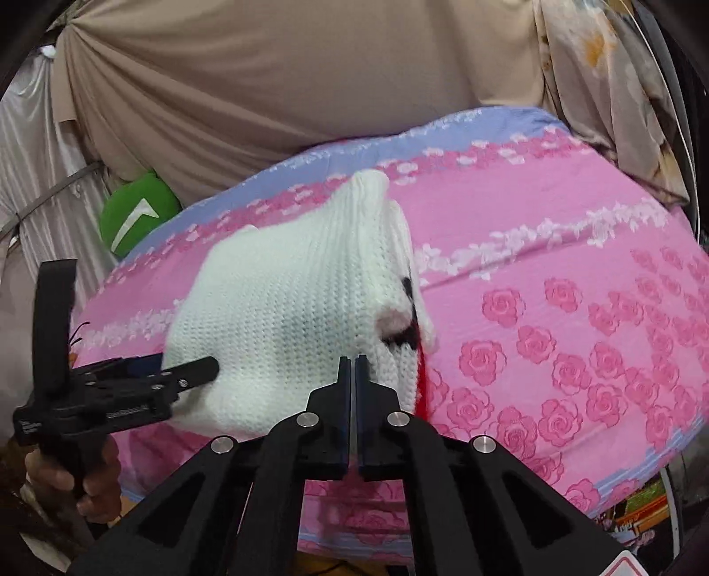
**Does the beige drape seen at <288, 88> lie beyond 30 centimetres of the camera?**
yes

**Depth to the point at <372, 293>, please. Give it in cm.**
13.9 centimetres

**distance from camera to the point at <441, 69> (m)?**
0.475 metres

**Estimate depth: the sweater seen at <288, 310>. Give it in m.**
0.164 metres

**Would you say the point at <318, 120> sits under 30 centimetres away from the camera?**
no

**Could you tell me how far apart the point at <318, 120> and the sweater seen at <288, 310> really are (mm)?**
649 millimetres

